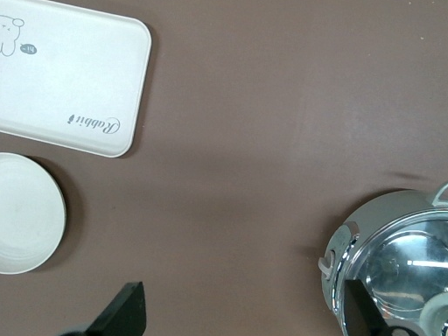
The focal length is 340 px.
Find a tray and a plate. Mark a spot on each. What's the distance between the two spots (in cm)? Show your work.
Tray: pixel (66, 66), depth ≈ 54.3 cm
Plate: pixel (24, 203), depth ≈ 55.8 cm
Gap across the image ≈ 23.7 cm
Depth gap = 55.8 - 54.3 = 1.5 cm
Total distance = sqrt(gap across the image^2 + depth gap^2) = sqrt(23.7^2 + 1.5^2) = 23.7 cm
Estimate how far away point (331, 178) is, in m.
0.528
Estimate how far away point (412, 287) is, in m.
0.474
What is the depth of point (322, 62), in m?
0.517
